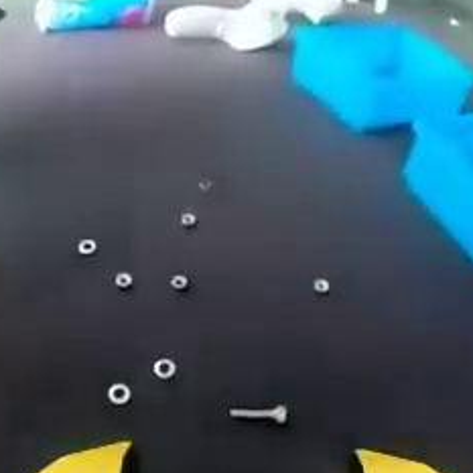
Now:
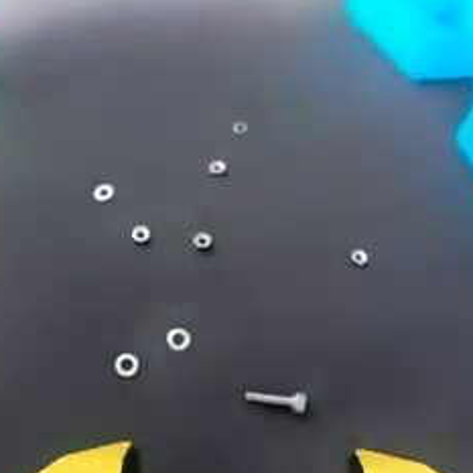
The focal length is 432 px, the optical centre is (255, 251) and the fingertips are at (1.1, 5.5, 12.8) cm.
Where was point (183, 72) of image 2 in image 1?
[151, 139]
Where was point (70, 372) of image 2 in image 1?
[65, 403]
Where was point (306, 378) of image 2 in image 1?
[286, 394]
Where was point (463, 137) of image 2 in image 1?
[408, 173]
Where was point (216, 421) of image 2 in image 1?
[204, 437]
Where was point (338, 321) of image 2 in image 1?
[309, 343]
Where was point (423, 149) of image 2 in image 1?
[373, 190]
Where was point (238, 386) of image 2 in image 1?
[223, 405]
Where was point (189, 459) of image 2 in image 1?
out of view
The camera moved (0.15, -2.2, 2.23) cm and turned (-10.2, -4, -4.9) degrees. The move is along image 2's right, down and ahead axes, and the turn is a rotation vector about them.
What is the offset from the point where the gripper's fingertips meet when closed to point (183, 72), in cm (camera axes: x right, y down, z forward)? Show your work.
Match in image 1: (151, 139)
Lens distortion: too large to triangulate
Depth by eye ≈ 27.0 cm
Right of the camera ≈ -4.8 cm
Down from the camera ≈ -12.1 cm
Offset = (right, down, depth) − fingertips = (-4.8, -12.1, 27.0) − (1.1, 5.5, 12.8) = (-5.9, -17.6, 14.2) cm
Between the fingers? no
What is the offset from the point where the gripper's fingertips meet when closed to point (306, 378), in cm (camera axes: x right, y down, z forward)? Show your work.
Match in image 1: (286, 394)
Lens distortion: small
Without the rotation = (286, 394) rotated by (10.2, 4, 4.9) degrees = (306, 317)
Parallax in y = 317 − 378 = -61 px
Pixels from centre = 317 − 251 = 66 px
Depth = (focal length × move down − pixels from centre × move ahead) ÷ parallax = (432 × (-2.2) − 66 × 2.23) ÷ (-61) = (-950.4 − 147.18) ÷ (-61) = -1097.58 ÷ (-61) = 18.0 cm
Right of the camera ≈ 2.2 cm
Down from the camera ≈ 5.5 cm
Offset = (right, down, depth) − fingertips = (2.2, 5.5, 18.0) − (1.1, 5.5, 12.8) = (1.1, 0.0, 5.2) cm
Between the fingers? no
